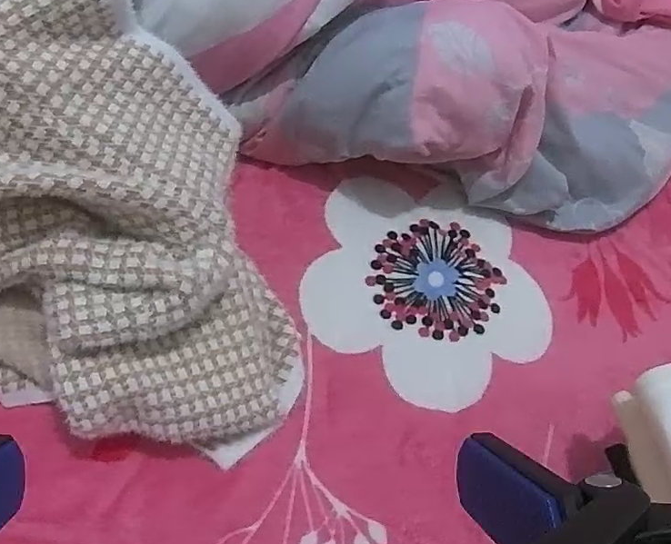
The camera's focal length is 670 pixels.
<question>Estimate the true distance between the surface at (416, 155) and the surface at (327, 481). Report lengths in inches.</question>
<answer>11.5</answer>
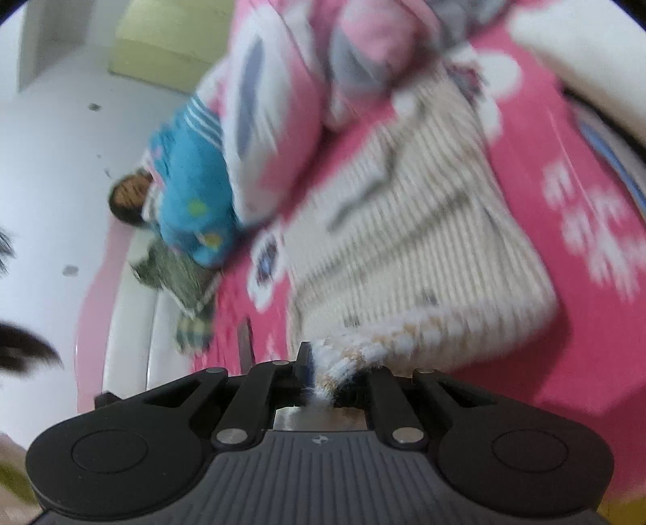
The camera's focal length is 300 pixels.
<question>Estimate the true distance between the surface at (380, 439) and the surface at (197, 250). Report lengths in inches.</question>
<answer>37.0</answer>
